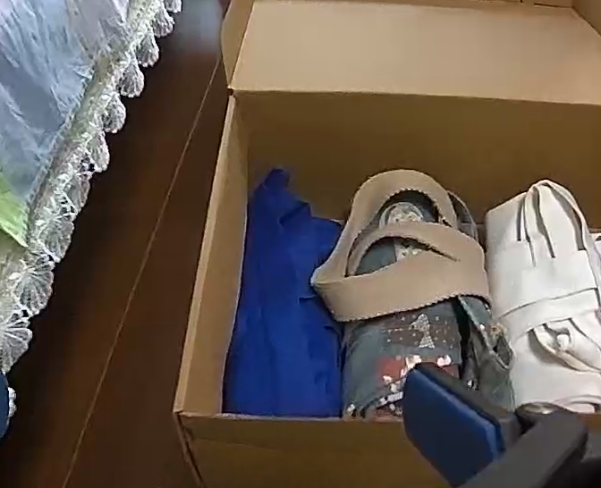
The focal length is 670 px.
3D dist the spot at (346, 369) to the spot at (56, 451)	31.1 centimeters
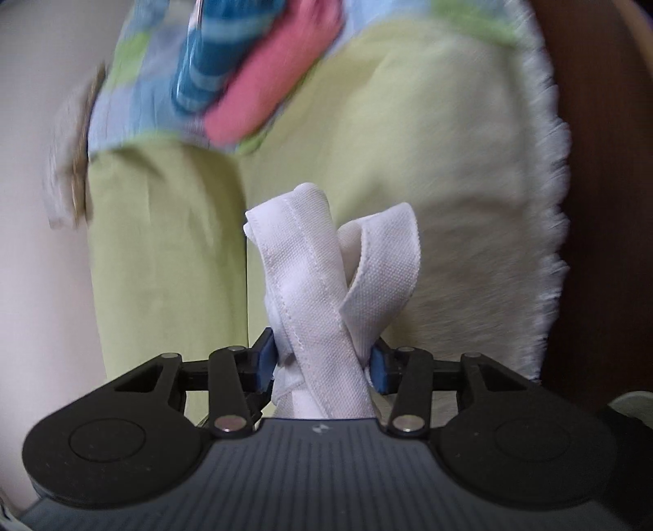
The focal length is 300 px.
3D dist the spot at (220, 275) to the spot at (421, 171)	60.4 centimeters
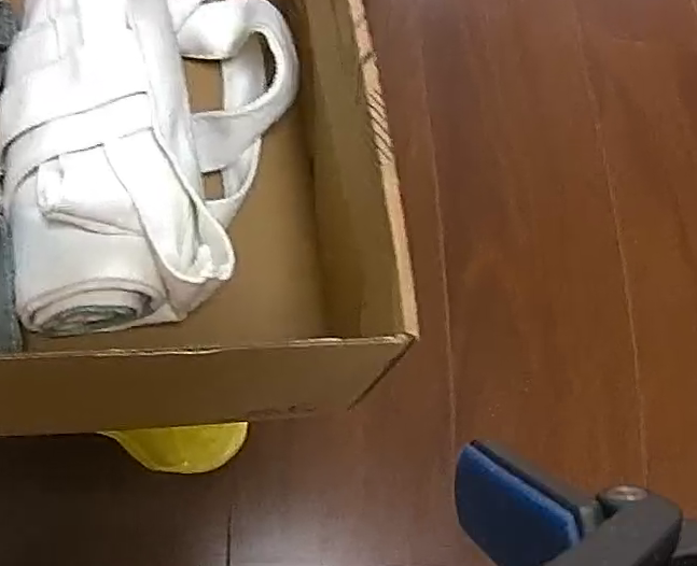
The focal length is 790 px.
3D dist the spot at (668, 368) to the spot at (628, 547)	49.5 centimeters
